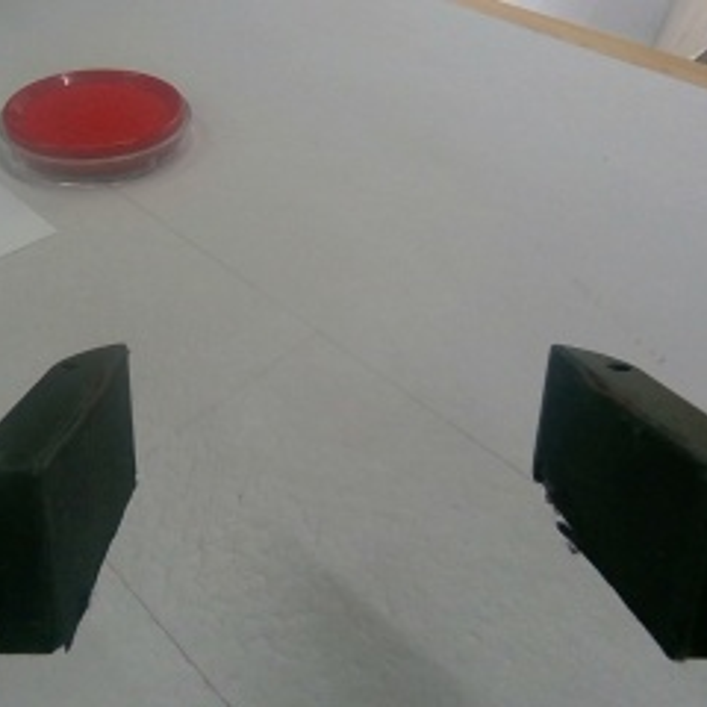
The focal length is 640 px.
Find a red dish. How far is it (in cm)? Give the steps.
Pixel: (89, 125)
Edges: (1, 125), (184, 125)
Size in the image = 184 - 1 = 183 px
Real size ≈ 7.3 cm
Depth = focal length · real size / size in the image = 640 · 7.3 / 183 = 25.5 cm
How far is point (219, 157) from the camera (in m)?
0.275
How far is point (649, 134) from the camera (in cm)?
30.5
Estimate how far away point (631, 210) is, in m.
0.259
